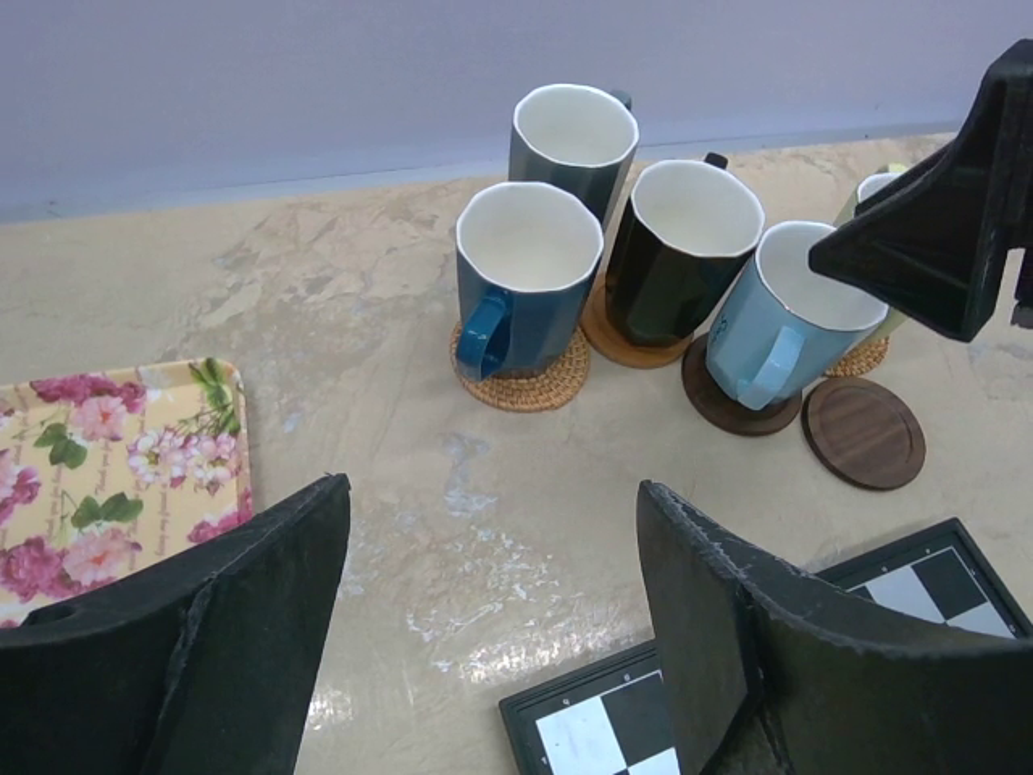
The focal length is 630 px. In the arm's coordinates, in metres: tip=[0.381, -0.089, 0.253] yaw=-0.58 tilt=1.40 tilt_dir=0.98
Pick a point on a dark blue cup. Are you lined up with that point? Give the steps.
Dark blue cup: pixel (528, 241)
Spot straight below the gripper: (471, 663)
Offset right in the picture ≈ 0.021 m
Offset up in the picture ≈ 0.209 m
Picture right, in the arm's axes = (cos(yaw), sin(yaw)) = (cos(-0.58), sin(-0.58)) = (0.836, -0.548)
Picture up, in the arm's axes = (-sin(yaw), cos(yaw)) = (0.548, 0.836)
Move = offset right × picture right + offset up × picture up = 0.021 × (0.836, -0.548) + 0.209 × (0.548, 0.836) = (0.132, 0.163) m
New position = tip + move = (0.381, -0.089) + (0.132, 0.163) = (0.513, 0.074) m
Length of the move = √(0.132² + 0.163²) = 0.210 m
Lined up (within 0.02 m)? 0.210 ≥ 0.02, so no
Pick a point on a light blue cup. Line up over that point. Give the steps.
Light blue cup: pixel (786, 322)
Spot straight below the gripper: (471, 663)
Offset right in the picture ≈ 0.166 m
Offset up in the picture ≈ 0.161 m
Picture right, in the arm's axes = (cos(yaw), sin(yaw)) = (cos(-0.58), sin(-0.58)) = (0.836, -0.548)
Picture up, in the arm's axes = (-sin(yaw), cos(yaw)) = (0.548, 0.836)
Move = offset right × picture right + offset up × picture up = 0.166 × (0.836, -0.548) + 0.161 × (0.548, 0.836) = (0.227, 0.044) m
New position = tip + move = (0.381, -0.089) + (0.227, 0.044) = (0.608, -0.045) m
Length of the move = √(0.227² + 0.044²) = 0.231 m
Lined up to begin with (within 0.02 m)? 0.231 ≥ 0.02, so no
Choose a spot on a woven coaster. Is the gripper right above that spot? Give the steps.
Woven coaster: pixel (865, 359)
Spot straight below the gripper: (471, 663)
Offset right in the picture ≈ 0.294 m
Offset up in the picture ≈ 0.220 m
Picture right, in the arm's axes = (cos(yaw), sin(yaw)) = (cos(-0.58), sin(-0.58)) = (0.836, -0.548)
Picture up, in the arm's axes = (-sin(yaw), cos(yaw)) = (0.548, 0.836)
Move = offset right × picture right + offset up × picture up = 0.294 × (0.836, -0.548) + 0.220 × (0.548, 0.836) = (0.366, 0.023) m
New position = tip + move = (0.381, -0.089) + (0.366, 0.023) = (0.747, -0.066) m
Length of the move = √(0.366² + 0.023²) = 0.367 m
Lined up (within 0.02 m)? 0.367 ≥ 0.02, so no
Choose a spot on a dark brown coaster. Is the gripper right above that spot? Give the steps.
Dark brown coaster: pixel (862, 431)
Spot straight below the gripper: (471, 663)
Offset right in the picture ≈ 0.272 m
Offset up in the picture ≈ 0.156 m
Picture right, in the arm's axes = (cos(yaw), sin(yaw)) = (cos(-0.58), sin(-0.58)) = (0.836, -0.548)
Picture up, in the arm's axes = (-sin(yaw), cos(yaw)) = (0.548, 0.836)
Move = offset right × picture right + offset up × picture up = 0.272 × (0.836, -0.548) + 0.156 × (0.548, 0.836) = (0.313, -0.019) m
New position = tip + move = (0.381, -0.089) + (0.313, -0.019) = (0.694, -0.108) m
Length of the move = √(0.313² + (-0.019)²) = 0.314 m
Lined up (within 0.02 m)? 0.314 ≥ 0.02, so no
